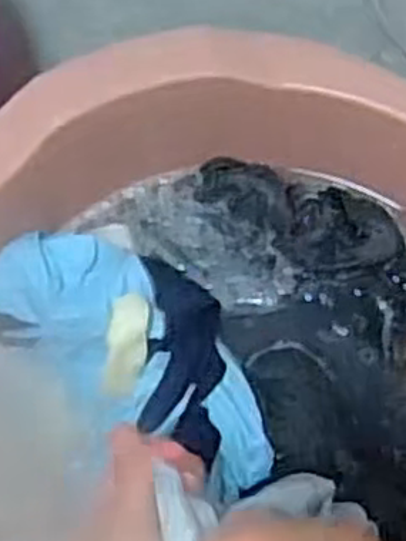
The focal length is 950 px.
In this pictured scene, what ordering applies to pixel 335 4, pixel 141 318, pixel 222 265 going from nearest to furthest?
pixel 141 318
pixel 222 265
pixel 335 4

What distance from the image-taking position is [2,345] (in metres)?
0.594

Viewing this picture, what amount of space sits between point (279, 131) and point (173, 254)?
129mm

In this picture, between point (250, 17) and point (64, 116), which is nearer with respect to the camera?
point (64, 116)

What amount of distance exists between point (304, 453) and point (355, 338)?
0.284 feet

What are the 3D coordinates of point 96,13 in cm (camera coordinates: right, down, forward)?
(-8.6, -20.6, 79.5)

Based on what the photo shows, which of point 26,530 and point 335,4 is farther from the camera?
point 335,4

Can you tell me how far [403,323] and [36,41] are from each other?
15.00 inches

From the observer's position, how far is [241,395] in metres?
0.592

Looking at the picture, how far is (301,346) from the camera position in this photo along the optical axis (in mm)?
616

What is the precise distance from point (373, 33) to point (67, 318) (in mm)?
356

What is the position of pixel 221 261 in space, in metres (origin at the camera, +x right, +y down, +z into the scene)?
(0.013, -0.005, 0.637)

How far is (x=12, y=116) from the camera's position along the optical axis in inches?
22.46

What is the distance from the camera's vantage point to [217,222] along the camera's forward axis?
642 mm

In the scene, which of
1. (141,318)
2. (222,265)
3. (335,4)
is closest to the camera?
(141,318)

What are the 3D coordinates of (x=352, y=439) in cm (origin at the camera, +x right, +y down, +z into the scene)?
(9.4, 10.6, 59.1)

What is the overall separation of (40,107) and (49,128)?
0.013 metres

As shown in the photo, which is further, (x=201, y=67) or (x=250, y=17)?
(x=250, y=17)

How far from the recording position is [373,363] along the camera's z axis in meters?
0.610

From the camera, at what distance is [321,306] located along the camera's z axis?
0.626m

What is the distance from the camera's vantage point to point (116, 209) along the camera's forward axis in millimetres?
645

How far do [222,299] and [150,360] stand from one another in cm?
8.7

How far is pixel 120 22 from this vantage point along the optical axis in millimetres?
796
